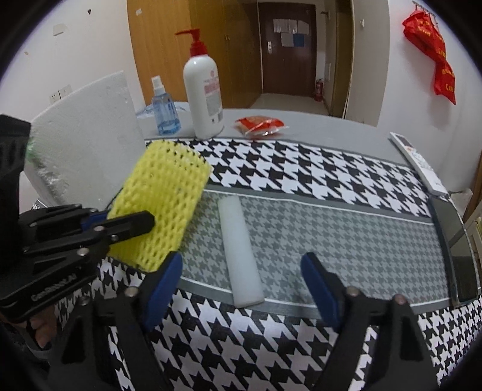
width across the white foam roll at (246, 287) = 22 mm
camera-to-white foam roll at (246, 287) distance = 124 mm
